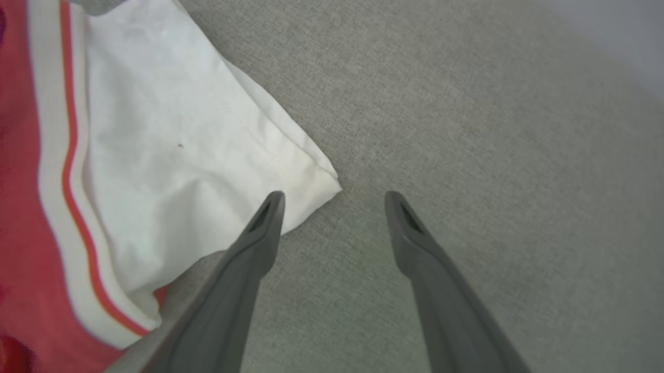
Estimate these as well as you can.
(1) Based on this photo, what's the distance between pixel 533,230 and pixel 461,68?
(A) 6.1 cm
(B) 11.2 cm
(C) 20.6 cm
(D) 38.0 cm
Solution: B
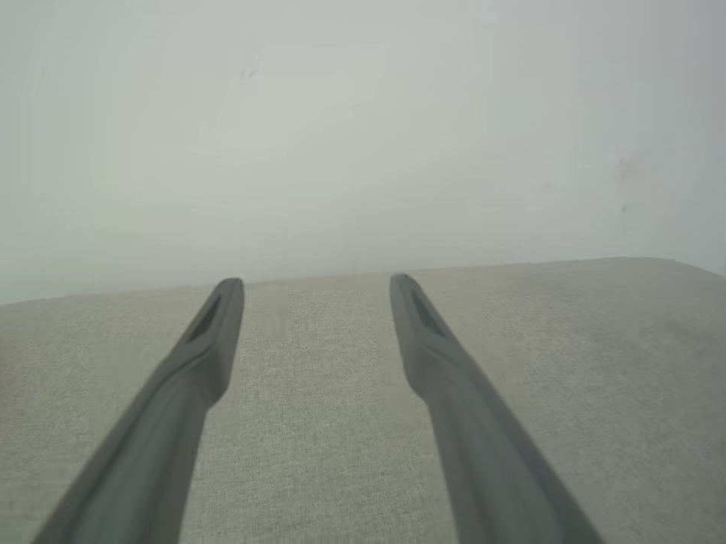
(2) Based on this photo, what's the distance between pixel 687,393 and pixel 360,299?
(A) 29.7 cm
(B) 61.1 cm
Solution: A
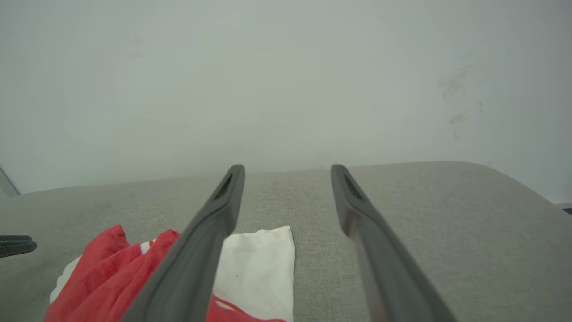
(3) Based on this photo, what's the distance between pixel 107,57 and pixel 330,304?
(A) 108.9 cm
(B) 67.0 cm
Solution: B
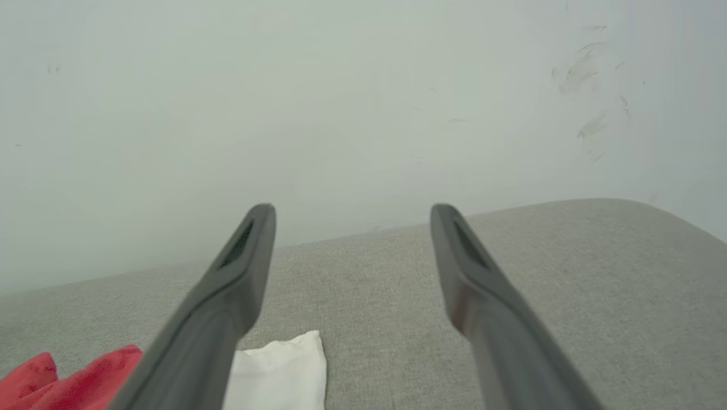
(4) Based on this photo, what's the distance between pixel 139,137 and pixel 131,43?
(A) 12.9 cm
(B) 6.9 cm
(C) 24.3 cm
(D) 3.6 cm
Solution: A
